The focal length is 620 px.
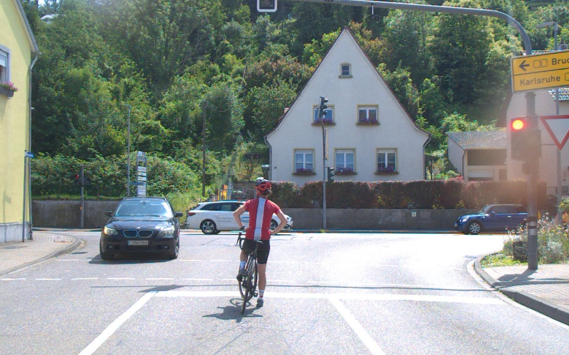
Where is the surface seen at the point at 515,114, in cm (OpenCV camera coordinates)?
(1703, -441, 4646)

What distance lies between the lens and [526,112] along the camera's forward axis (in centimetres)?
4428

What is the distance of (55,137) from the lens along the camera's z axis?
45695 mm

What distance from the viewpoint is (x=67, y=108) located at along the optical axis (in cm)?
4540

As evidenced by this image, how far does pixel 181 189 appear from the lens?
41112 millimetres

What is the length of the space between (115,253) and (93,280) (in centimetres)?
391

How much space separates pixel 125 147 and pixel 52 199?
668 centimetres

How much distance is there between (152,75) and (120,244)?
56.8m

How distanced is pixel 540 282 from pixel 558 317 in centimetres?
273

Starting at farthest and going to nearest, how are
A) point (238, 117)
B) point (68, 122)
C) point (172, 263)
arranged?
point (238, 117), point (68, 122), point (172, 263)

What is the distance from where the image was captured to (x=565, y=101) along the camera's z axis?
39.0 meters

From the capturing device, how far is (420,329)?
7.17 metres

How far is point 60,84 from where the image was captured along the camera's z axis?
45.5m

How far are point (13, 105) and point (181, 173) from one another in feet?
69.8

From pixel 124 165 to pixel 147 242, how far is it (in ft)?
77.9

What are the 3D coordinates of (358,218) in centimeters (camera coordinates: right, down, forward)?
(400, 210, 3350)

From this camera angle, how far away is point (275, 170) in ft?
128

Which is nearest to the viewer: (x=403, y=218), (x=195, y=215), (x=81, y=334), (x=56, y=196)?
(x=81, y=334)

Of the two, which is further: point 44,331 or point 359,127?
point 359,127

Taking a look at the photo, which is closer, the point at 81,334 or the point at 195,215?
the point at 81,334

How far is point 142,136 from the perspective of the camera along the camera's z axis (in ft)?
158

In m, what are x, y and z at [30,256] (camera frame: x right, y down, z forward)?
(-6.41, 1.89, 15.40)
